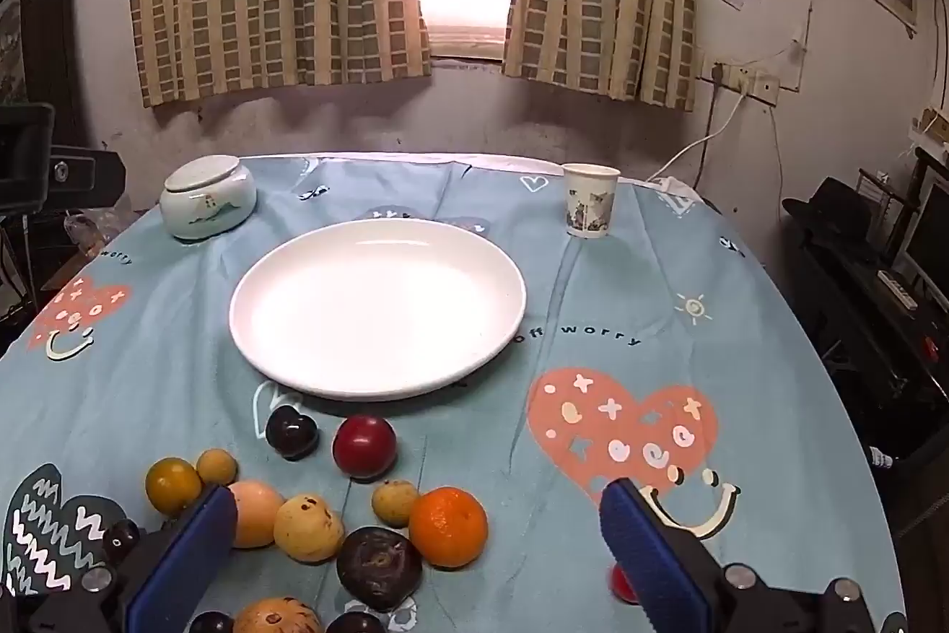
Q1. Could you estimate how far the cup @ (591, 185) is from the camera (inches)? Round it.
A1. roughly 18 inches

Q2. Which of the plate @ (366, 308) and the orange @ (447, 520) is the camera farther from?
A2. the plate

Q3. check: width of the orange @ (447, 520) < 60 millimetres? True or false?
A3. true

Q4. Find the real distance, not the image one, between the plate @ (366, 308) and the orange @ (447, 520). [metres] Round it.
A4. roughly 0.23 metres

